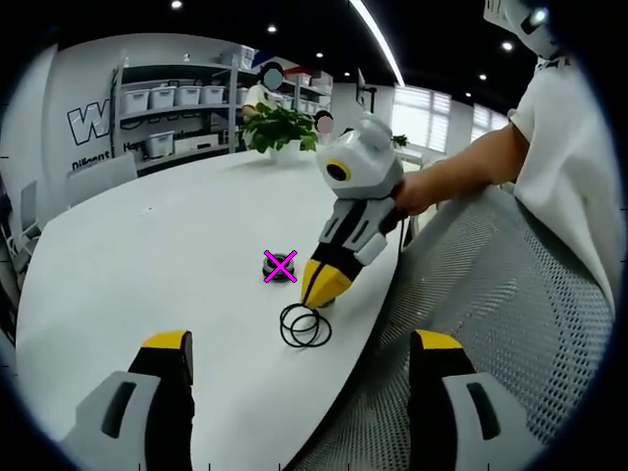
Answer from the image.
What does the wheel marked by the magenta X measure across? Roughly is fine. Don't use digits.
forty-three millimetres
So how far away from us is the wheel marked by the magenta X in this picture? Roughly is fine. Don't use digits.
two hundred seventy-two millimetres
